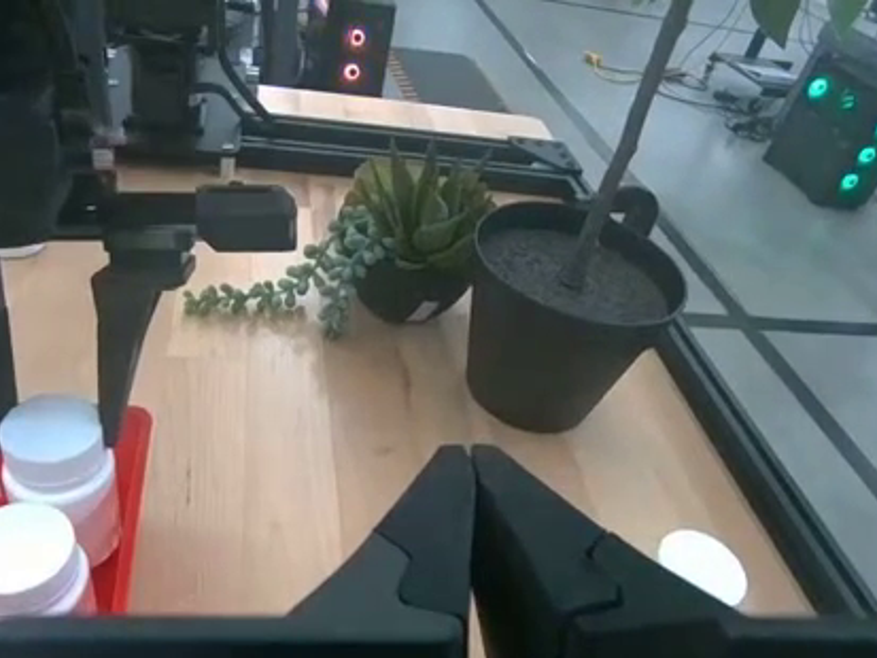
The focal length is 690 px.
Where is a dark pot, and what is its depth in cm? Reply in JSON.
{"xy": [406, 296], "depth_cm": 44.0}
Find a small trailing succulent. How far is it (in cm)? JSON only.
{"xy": [406, 221], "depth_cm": 41.1}
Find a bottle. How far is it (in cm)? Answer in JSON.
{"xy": [56, 455], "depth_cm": 25.0}
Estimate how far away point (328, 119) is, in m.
0.694
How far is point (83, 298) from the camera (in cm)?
43.6
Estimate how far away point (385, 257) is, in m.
0.417
